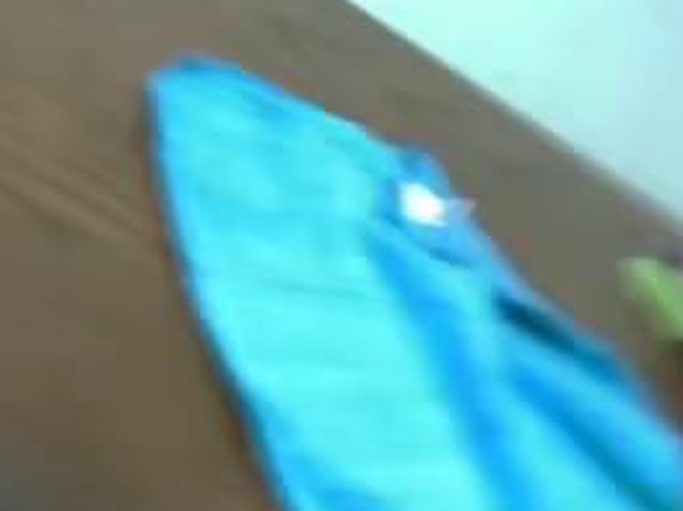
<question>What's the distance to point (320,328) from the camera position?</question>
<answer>363 millimetres</answer>
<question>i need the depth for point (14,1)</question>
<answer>366 millimetres</answer>
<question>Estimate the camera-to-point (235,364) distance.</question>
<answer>317 millimetres</answer>
